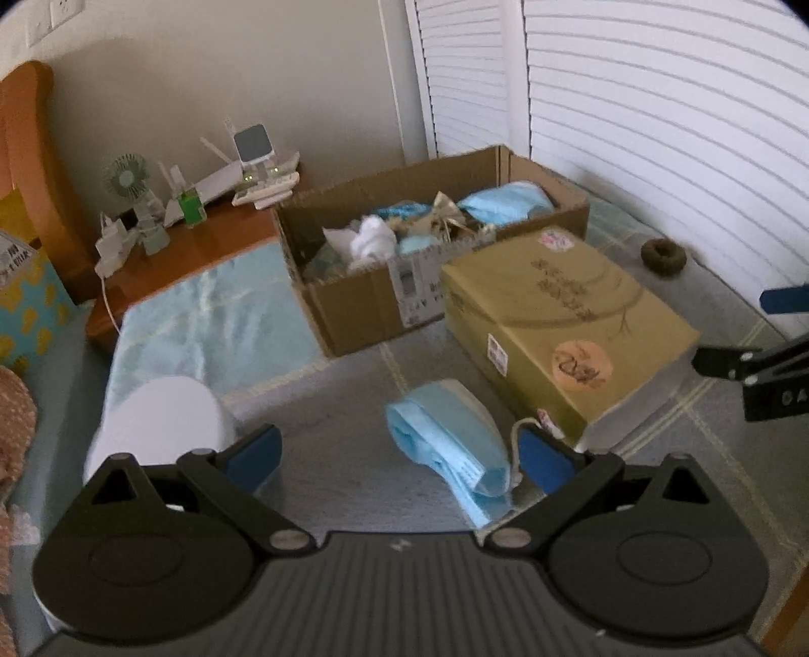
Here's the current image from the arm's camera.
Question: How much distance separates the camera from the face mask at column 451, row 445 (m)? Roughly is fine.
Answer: It's about 0.16 meters away.

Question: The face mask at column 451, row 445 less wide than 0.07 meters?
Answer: Yep.

